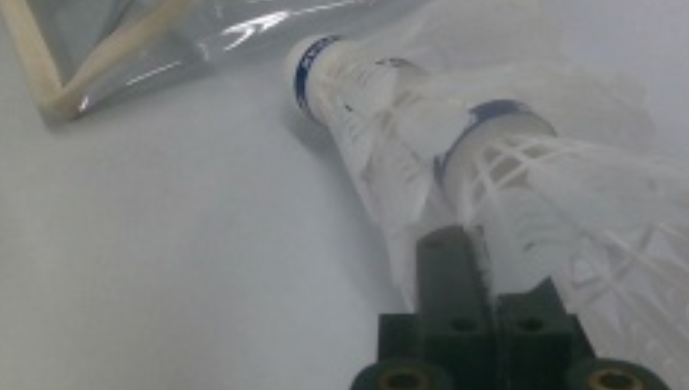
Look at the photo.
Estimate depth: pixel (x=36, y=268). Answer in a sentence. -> Pixel (x=36, y=268) appears at a camera distance of 18.6 cm.
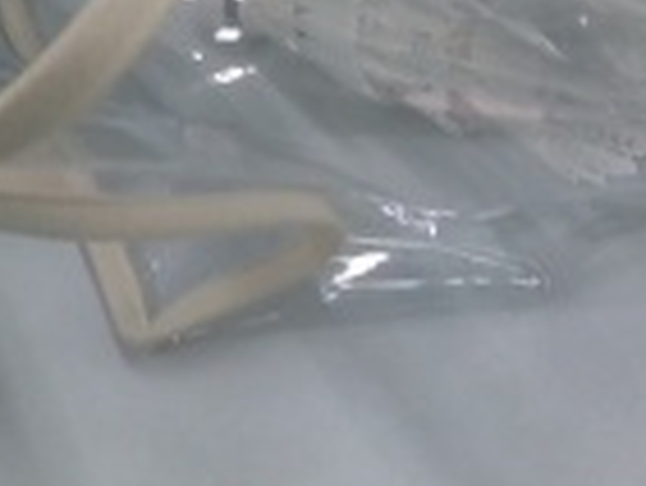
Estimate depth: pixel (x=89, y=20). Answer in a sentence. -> Pixel (x=89, y=20) appears at a camera distance of 13.6 cm.
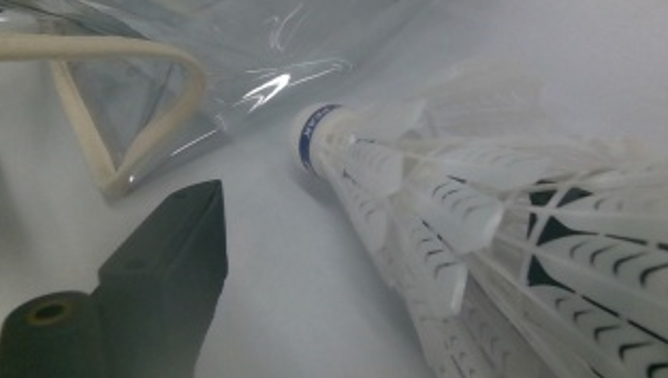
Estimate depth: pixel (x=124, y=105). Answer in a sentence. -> Pixel (x=124, y=105) appears at a camera distance of 23.2 cm.
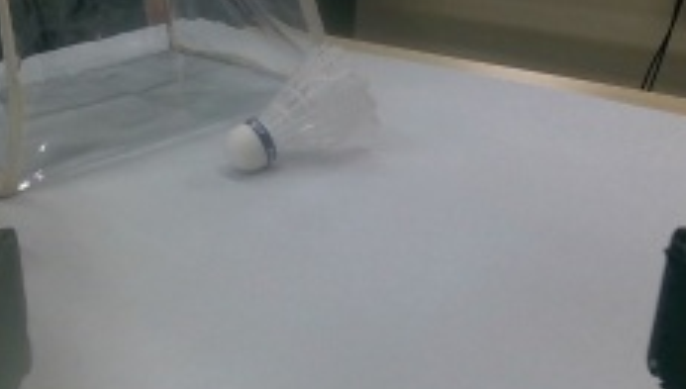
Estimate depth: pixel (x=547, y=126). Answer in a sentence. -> Pixel (x=547, y=126) appears at a camera distance of 40.3 cm.
